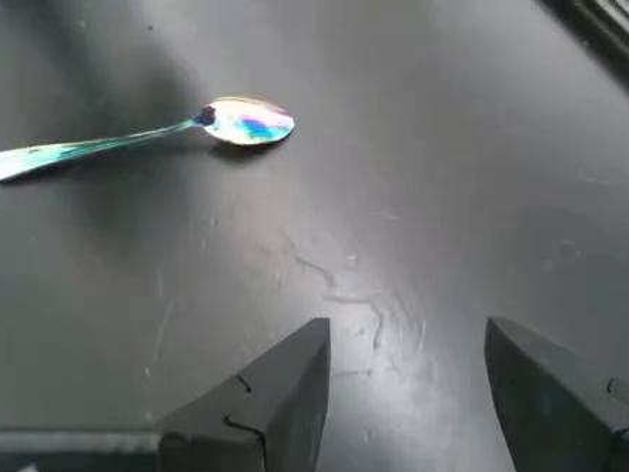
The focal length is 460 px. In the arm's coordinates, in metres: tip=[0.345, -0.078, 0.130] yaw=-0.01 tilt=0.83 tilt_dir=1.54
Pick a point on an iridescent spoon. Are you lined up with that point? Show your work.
Iridescent spoon: at (246, 121)
Where the gripper would land if lowered straight down: (379, 415)
Error right in the picture ~ -0.082 m
Error up in the picture ~ 0.169 m
Picture right, in the arm's axes = (cos(yaw), sin(yaw)) = (cos(-0.01), sin(-0.01)) = (1.000, -0.010)
Picture up, in the arm's axes = (-sin(yaw), cos(yaw)) = (0.010, 1.000)
Move = error right * picture right + error up * picture up = -0.082 * (1.000, -0.010) + 0.169 * (0.010, 1.000) = (-0.080, 0.170) m
New position = tip + move = (0.345, -0.078) + (-0.080, 0.170) = (0.265, 0.092) m
Length of the move = sqrt((-0.080)**2 + 0.170**2) = 0.188 m
Lined up (within 0.02 m)? 0.188 >= 0.02, so no
